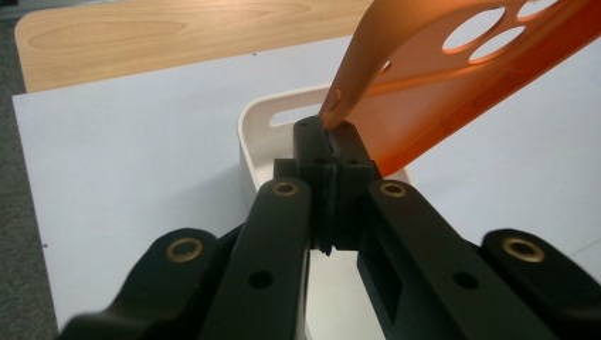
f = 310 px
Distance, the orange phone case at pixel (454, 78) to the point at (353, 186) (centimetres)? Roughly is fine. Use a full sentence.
The Euclidean distance from the orange phone case at pixel (454, 78) to the point at (353, 186) measures 8 cm.

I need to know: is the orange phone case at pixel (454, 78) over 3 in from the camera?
yep

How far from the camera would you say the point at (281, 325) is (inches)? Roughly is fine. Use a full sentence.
The point at (281, 325) lies at roughly 2 in from the camera.

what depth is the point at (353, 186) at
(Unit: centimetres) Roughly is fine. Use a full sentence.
From the lens, the point at (353, 186) is about 9 cm away.

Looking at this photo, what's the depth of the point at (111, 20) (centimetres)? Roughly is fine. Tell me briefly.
The point at (111, 20) sits 29 cm from the camera.

